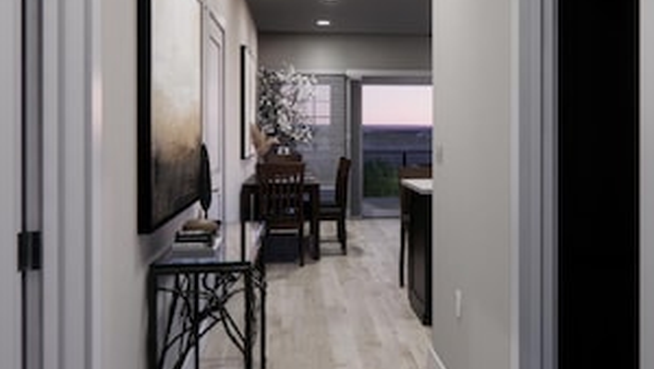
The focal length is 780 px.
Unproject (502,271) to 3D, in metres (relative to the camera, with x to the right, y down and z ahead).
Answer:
(0.58, 0.29, 2.57)

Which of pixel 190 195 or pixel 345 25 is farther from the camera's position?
pixel 345 25

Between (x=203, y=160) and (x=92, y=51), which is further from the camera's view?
(x=203, y=160)

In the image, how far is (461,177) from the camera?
10.5 ft

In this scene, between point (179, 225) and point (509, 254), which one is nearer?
point (509, 254)

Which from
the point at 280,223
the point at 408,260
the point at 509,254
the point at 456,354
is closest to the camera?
the point at 509,254

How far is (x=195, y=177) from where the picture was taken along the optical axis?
379cm

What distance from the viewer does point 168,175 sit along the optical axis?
308 centimetres

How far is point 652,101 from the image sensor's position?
144 cm

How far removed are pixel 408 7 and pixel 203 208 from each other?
5.16m

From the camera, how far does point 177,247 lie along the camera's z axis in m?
3.39

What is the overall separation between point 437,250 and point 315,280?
2765mm

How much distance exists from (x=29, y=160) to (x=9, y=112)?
0.15m

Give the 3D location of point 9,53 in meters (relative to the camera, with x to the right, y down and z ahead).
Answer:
(-0.73, -0.30, 1.86)

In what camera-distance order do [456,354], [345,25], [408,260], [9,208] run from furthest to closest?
1. [345,25]
2. [408,260]
3. [456,354]
4. [9,208]

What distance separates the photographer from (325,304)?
554 centimetres

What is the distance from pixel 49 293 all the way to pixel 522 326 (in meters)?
1.32

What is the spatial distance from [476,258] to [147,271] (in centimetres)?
121

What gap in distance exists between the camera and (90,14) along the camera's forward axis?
203cm

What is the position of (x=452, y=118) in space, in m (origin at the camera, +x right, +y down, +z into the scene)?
(0.56, -0.29, 3.41)

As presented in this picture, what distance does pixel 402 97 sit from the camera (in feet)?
39.0

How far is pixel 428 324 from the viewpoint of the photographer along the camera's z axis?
4854mm

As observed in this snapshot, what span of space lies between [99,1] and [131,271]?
3.12ft
